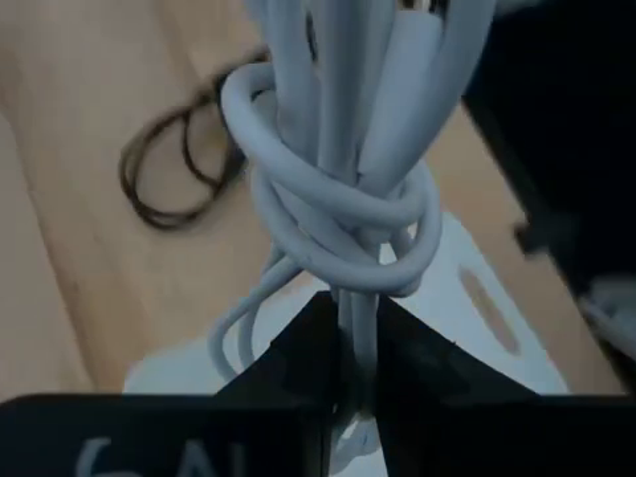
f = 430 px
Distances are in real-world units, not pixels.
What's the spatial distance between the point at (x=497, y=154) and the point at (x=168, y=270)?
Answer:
0.275 metres
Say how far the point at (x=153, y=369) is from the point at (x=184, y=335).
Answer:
0.027 metres
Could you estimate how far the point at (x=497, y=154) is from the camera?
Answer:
0.358 metres
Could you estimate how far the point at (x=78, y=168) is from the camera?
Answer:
0.298 metres
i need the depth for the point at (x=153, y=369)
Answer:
0.267 metres
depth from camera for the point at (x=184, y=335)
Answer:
0.276 metres
